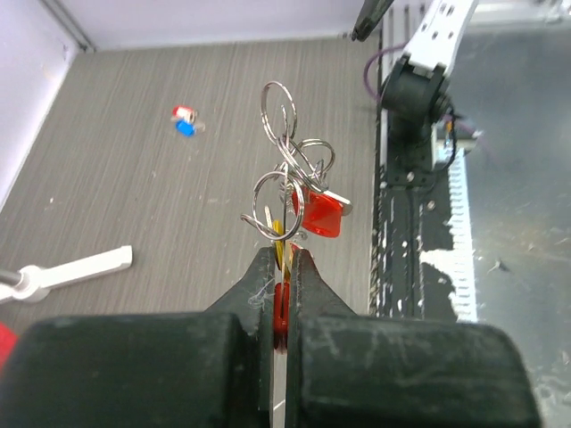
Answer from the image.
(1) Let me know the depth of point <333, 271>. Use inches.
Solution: The depth is 20.1in.
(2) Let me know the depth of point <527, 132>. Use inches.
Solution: The depth is 21.3in.
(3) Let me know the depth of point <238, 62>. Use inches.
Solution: The depth is 28.3in.
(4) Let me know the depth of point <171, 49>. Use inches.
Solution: The depth is 30.5in.
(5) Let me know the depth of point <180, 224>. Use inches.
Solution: The depth is 23.1in.
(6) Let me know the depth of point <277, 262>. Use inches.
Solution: The depth is 4.9in.
